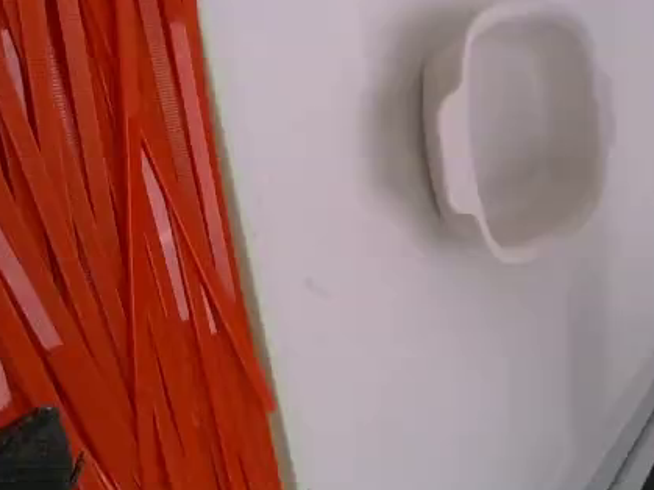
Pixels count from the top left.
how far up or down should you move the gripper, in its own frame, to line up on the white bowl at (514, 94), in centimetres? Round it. Move the gripper 4 cm down.
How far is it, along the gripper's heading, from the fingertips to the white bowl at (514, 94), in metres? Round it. The white bowl at (514, 94): 0.35 m.
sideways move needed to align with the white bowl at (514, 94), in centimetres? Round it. Close to 10 cm right.
